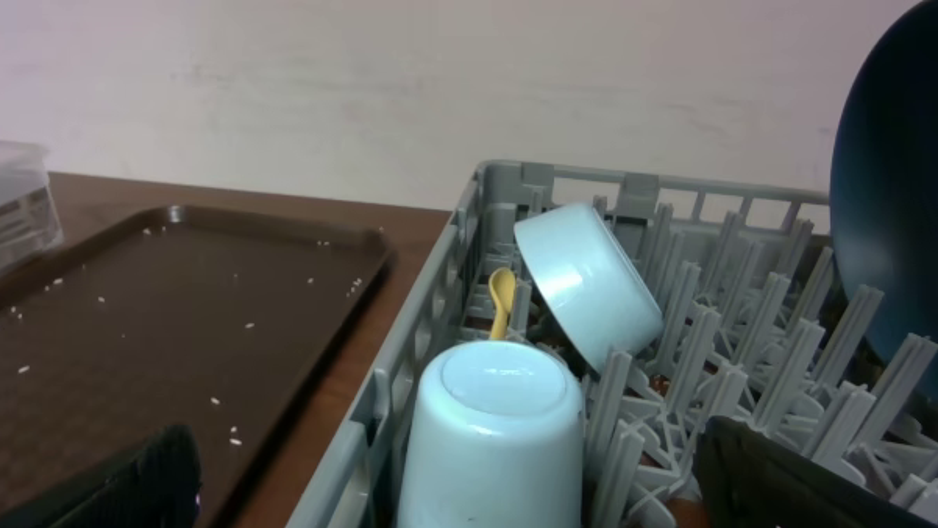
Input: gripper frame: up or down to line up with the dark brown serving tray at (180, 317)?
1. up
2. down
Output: 2. down
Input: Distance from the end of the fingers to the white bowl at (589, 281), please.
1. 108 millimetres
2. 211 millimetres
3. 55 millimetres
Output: 2. 211 millimetres
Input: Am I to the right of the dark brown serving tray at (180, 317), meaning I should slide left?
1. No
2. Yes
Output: 2. Yes
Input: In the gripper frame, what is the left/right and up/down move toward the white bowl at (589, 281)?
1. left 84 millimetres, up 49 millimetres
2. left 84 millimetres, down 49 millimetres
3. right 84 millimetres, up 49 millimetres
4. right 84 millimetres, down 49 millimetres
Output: 4. right 84 millimetres, down 49 millimetres
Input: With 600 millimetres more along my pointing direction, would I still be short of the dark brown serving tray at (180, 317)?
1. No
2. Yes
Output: 1. No
